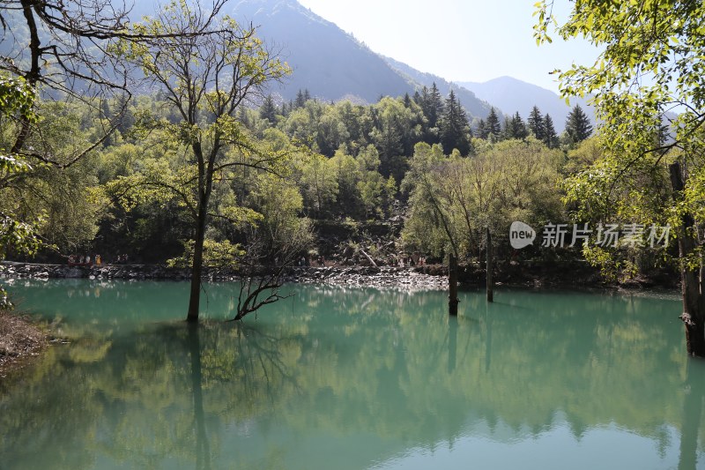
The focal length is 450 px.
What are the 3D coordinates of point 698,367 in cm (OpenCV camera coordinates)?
(950, 363, 1233)

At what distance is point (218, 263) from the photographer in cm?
1611

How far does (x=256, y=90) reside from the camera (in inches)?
610

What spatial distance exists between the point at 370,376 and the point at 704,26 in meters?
9.51

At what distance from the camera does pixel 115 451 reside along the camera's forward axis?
6750 millimetres

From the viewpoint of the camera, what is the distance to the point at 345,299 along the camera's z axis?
28312 millimetres

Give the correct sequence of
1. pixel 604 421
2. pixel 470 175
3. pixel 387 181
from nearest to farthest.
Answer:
1. pixel 604 421
2. pixel 470 175
3. pixel 387 181

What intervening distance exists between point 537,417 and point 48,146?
9745 mm

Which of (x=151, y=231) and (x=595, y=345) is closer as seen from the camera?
(x=595, y=345)

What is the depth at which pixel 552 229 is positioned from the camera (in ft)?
112

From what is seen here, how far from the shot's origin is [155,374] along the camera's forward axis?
35.2 ft

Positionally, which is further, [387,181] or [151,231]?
[387,181]

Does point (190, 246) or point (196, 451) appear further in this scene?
point (190, 246)

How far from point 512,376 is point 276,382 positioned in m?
6.28

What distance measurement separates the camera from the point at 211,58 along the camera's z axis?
1418cm

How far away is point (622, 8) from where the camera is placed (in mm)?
5070

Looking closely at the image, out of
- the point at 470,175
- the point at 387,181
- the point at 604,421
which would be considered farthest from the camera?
the point at 387,181

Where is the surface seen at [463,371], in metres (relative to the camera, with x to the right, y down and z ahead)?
(3.13, 3.83, 12.59)

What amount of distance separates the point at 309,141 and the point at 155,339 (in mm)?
8255

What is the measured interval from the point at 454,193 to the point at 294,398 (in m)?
27.6

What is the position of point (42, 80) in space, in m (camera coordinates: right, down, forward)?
(-2.85, -1.42, 4.13)

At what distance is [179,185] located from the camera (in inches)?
594

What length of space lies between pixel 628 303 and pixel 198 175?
964 inches
